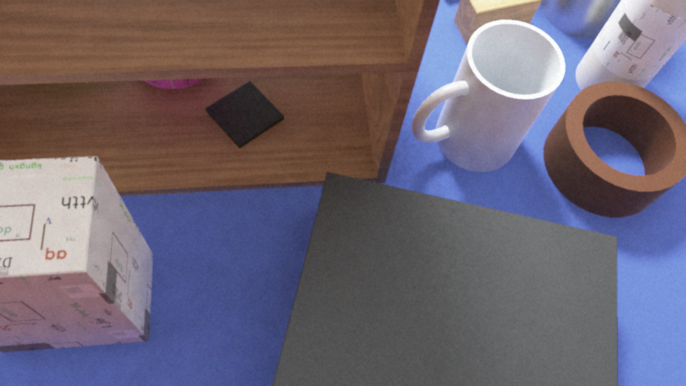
Can you tell me which is farther away, the mug at pixel (487, 110) or point (2, 194)? Answer: the mug at pixel (487, 110)
Please report the distance between the lens and the tile at pixel (244, 114). Answer: 50.2 cm
i need the depth for point (560, 23) Answer: 58.4 cm
I want to know how far point (2, 194) is from the mug at pixel (487, 110). Answer: 31.4 cm
From the camera, how far is point (662, 39)? Answer: 47.2 cm
distance camera point (256, 368) Answer: 42.3 cm
Are the camera and point (559, 373) separated by more than 24 cm? True or false? Answer: true
